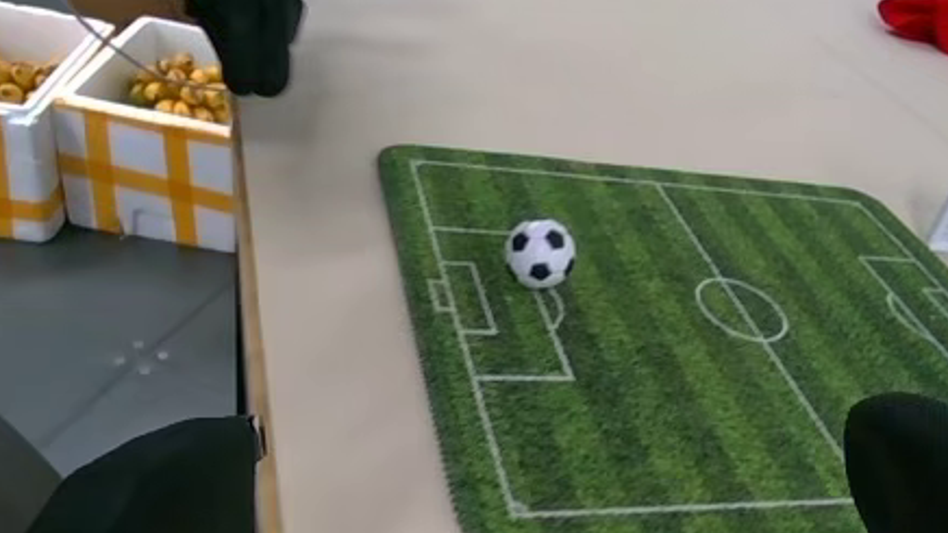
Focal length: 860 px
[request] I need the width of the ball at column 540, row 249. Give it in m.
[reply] roughly 0.02 m
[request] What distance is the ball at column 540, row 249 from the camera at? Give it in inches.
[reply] roughly 11 in
